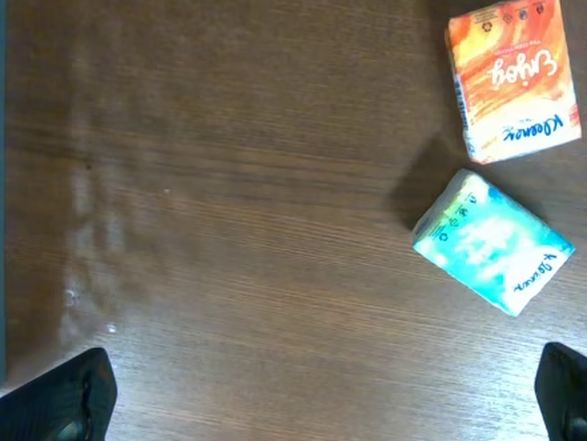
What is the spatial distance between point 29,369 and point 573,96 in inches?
15.49

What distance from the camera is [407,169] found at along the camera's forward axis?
25.3 cm

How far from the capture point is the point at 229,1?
0.804ft

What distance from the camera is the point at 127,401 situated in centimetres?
32.6

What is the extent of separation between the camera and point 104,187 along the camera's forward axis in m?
0.28

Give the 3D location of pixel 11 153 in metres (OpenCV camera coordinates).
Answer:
(-0.179, -0.043, 0.289)

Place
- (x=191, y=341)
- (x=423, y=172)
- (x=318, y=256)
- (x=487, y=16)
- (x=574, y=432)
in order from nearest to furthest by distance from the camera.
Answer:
(x=574, y=432)
(x=487, y=16)
(x=423, y=172)
(x=318, y=256)
(x=191, y=341)

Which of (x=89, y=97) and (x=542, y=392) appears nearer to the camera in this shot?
(x=542, y=392)

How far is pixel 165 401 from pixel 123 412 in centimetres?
3.5

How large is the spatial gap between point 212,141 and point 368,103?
0.10 m

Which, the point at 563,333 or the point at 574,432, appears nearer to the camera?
the point at 574,432

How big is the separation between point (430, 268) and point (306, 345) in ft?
0.32

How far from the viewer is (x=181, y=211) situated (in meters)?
0.28

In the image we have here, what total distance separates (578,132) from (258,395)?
25.8 cm

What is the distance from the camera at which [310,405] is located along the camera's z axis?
304 millimetres

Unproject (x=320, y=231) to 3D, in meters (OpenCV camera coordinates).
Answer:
(0.017, 0.007, 0.271)

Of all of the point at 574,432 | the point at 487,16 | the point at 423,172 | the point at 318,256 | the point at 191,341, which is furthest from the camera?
the point at 191,341

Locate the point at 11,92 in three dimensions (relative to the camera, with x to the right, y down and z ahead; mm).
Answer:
(-173, -79, 278)

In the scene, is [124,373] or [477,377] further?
[124,373]

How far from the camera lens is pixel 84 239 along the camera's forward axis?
29.7 centimetres

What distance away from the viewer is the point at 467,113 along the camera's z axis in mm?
216

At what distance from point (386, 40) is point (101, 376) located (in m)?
0.22

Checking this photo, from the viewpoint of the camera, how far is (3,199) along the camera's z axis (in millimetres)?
295
